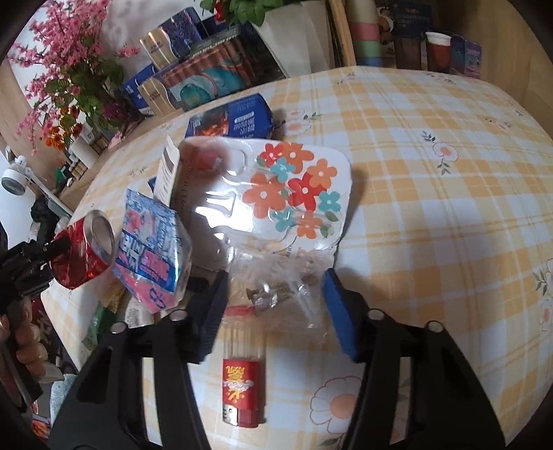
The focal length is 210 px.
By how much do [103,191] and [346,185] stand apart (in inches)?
20.29

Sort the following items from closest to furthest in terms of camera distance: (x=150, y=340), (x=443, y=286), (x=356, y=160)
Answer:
1. (x=150, y=340)
2. (x=443, y=286)
3. (x=356, y=160)

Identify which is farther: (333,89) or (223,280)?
(333,89)

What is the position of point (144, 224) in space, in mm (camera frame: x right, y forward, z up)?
(-113, 158, -2)

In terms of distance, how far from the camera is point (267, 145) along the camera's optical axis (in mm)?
157

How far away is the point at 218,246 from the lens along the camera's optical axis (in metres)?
0.162

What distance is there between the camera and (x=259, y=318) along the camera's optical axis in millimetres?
126

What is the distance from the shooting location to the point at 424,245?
0.120m

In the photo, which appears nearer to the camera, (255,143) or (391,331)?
(391,331)

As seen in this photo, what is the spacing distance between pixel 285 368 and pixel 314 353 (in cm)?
2.0

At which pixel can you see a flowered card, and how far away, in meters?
[277, 215], 0.153 meters

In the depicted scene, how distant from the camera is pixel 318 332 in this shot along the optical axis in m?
0.114

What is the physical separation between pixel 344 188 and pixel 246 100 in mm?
195

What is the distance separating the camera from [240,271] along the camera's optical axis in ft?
0.472

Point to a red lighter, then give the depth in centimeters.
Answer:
(242, 395), 9.3 centimeters

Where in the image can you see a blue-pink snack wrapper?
(152,249)

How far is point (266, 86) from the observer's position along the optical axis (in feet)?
1.220

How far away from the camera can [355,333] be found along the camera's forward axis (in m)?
0.069

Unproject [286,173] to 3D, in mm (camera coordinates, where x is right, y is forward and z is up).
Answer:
(7, 152, 35)

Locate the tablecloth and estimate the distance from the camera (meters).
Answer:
[432, 208], 0.132 meters

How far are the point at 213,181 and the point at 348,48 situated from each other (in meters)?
0.383
